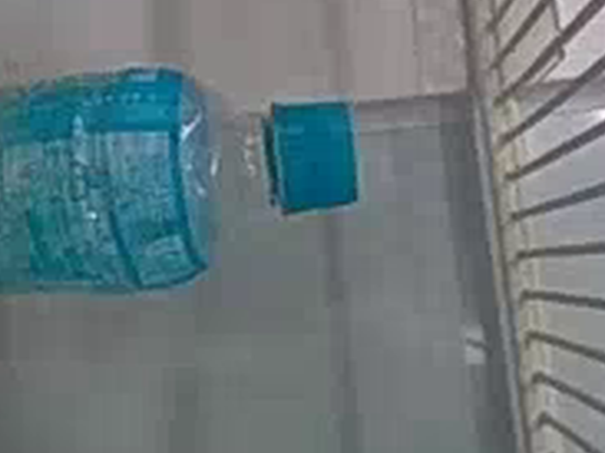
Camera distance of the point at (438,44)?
341 millimetres
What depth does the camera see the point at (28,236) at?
182 millimetres
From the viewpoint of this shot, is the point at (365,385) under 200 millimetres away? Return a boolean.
False
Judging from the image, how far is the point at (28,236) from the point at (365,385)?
204 millimetres
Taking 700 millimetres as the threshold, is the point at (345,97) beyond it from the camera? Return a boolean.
False
